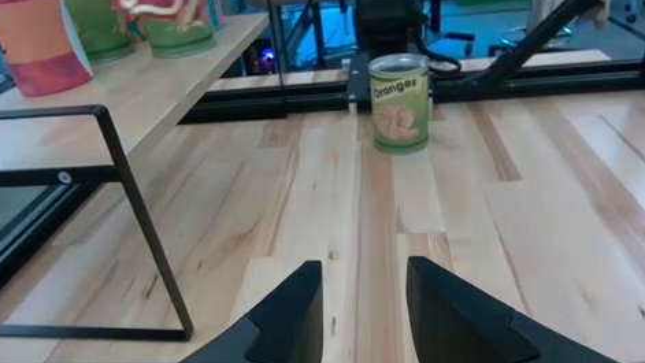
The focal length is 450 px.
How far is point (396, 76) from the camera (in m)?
0.479
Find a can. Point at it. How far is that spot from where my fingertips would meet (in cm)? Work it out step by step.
Where the fingertips would meet: at (363, 277), depth ≈ 11.0 cm
Can: at (397, 71), depth ≈ 48.6 cm
Ahead = object depth − fingertip depth = 48.6 − 11.0 = 37.6 cm
Right of the fingertips ≈ 7.3 cm
Down from the fingertips ≈ -16.0 cm
Distance = √(ahead² + right² + down²) = √(37.6² + 7.3² + (-16.0)²) = 41.5 cm
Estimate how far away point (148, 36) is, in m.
0.434
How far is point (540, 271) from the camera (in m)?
0.346
